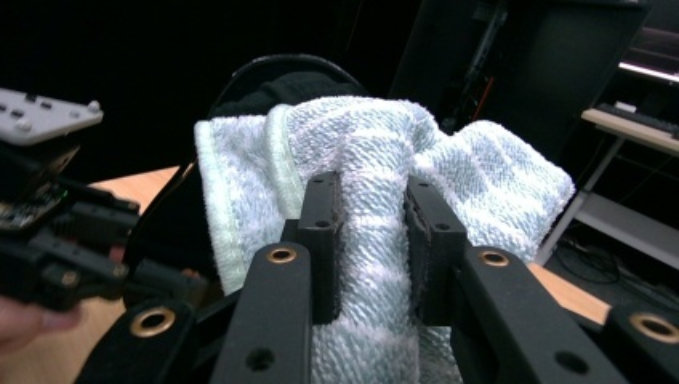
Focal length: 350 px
Input: Estimate depth: the spot at column 473, row 356.
A. 3 cm B. 24 cm C. 13 cm D. 7 cm
Output: D.
Input: What depth would a depth sensor at the camera report for the spot at column 324, row 181?
A. 18 cm B. 10 cm
Output: B.
Input: Where along the depth axis is the spot at column 630, row 32, counting from the camera?
A. 220 cm B. 121 cm
Output: B.
